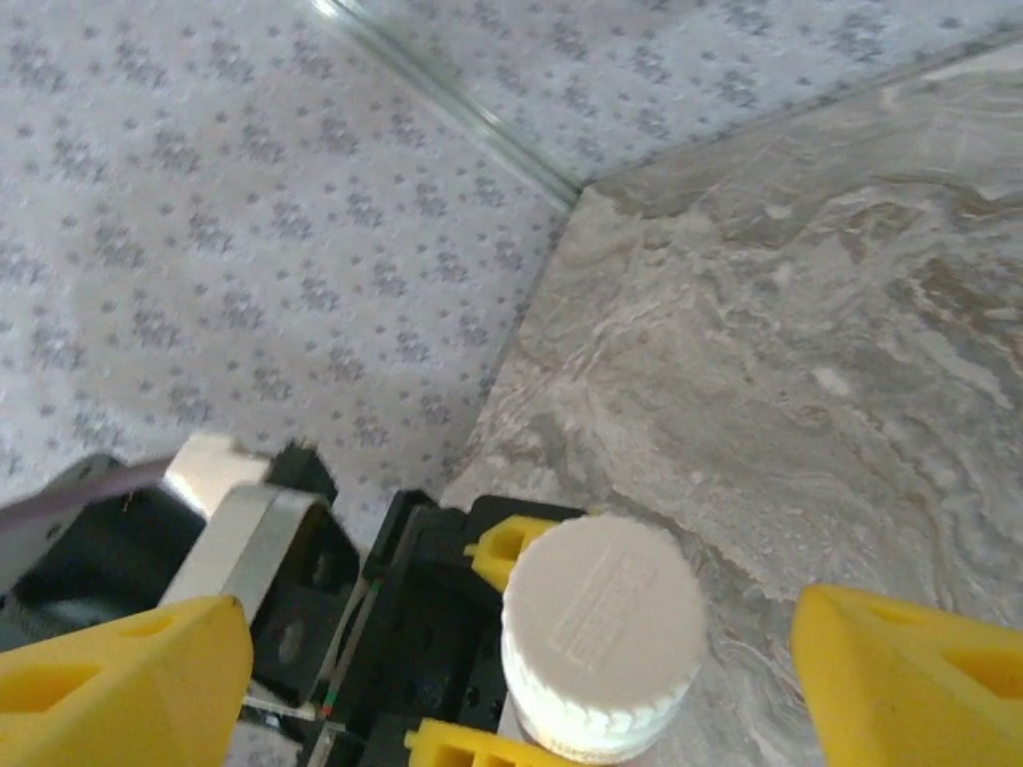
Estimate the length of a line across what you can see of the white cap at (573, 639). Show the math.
Real size ≈ 3.9 cm
Edge pixels: (502, 639), (704, 639)
Size in the image = 704 - 502 = 202 px
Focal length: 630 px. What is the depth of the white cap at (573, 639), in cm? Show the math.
Distance = focal length · real size / size in the image = 630 · 3.9 / 202 = 12.2 cm
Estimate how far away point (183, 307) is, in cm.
65.7
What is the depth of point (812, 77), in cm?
53.5
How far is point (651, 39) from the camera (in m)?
0.579
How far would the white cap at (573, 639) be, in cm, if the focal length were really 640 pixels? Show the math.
Distance = focal length · real size / size in the image = 640 · 3.9 / 202 = 12.4 cm
